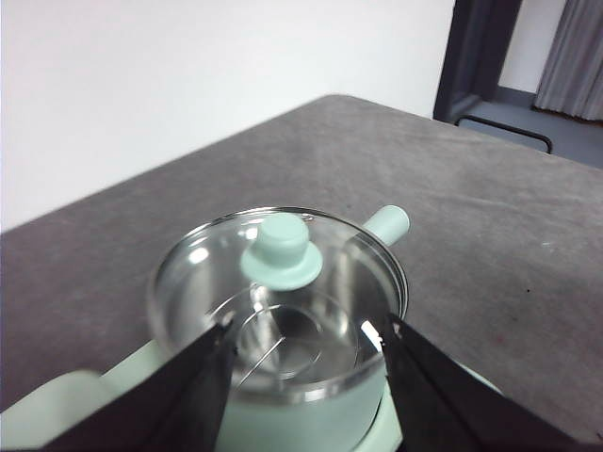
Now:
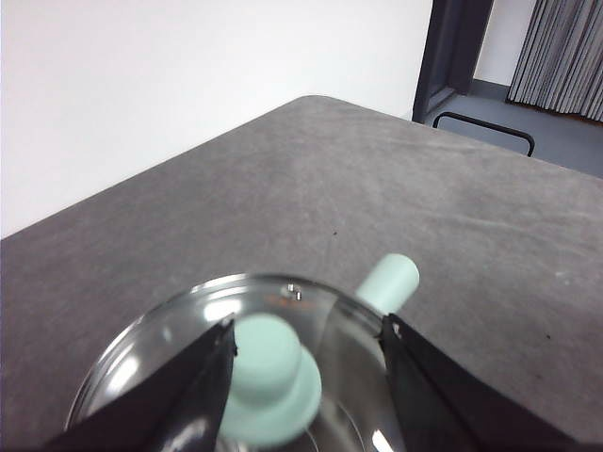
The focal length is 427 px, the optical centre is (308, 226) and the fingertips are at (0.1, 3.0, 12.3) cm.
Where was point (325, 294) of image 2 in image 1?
[332, 221]
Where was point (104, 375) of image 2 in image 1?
[185, 252]
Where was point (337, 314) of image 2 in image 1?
[340, 238]
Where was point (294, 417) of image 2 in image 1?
[299, 276]
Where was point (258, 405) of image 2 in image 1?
[275, 265]
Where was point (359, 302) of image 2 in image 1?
[357, 229]
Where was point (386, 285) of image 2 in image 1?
[381, 227]
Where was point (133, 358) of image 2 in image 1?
[204, 248]
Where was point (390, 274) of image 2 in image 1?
[385, 219]
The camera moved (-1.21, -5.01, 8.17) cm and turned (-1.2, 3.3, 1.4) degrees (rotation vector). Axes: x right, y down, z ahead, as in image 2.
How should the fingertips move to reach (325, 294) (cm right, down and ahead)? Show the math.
Same point in image 1: (332, 221)
Lens distortion: small
Corrected for the turn = (332, 221) rotated by (1.2, -3.3, -1.4) degrees = (307, 212)
Shift in y = 212 - 294 = -82 px
Pixels from centre = 212 - 226 = -14 px
Depth = (focal length * move down - pixels from centre * move ahead) / shift = (427 * (-5.01) - (-14) * 8.17) / (-82) = (-2139.27 - (-114.38)) / (-82) = -2024.89 / (-82) = 24.7 cm
Right of the camera = (x - centre x) * depth / focal length = (325 - 308) * 24.7 / 427 = 1.0 cm
Down from the camera = (y - centre y) * depth / focal length = (294 - 226) * 24.7 / 427 = 3.9 cm
From the fingertips = (right, down, depth) - fingertips = (1.0, 3.9, 24.7) - (0.1, 3.0, 12.3) = (0.9, 0.9, 12.4) cm
If I closed now, would that point be between the fingertips? no
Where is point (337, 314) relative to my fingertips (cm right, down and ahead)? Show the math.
Same point in image 1: (340, 238)
Lens distortion: small
Corrected for the turn = (340, 238) rotated by (1.2, -3.3, -1.4) degrees = (316, 229)
Shift in y = 229 - 314 = -85 px
Pixels from centre = 229 - 226 = 3 px
Depth = (focal length * move down - pixels from centre * move ahead) / shift = (427 * (-5.01) - 3 * 8.17) / (-85) = (-2139.27 - 24.51) / (-85) = -2163.78 / (-85) = 25.5 cm
Right of the camera = (x - centre x) * depth / focal length = (337 - 308) * 25.5 / 427 = 1.7 cm
Down from the camera = (y - centre y) * depth / focal length = (314 - 226) * 25.5 / 427 = 5.3 cm
From the fingertips = (right, down, depth) - fingertips = (1.7, 5.3, 25.5) - (0.1, 3.0, 12.3) = (1.6, 2.3, 13.2) cm
If I closed now, would that point be between the fingertips? no
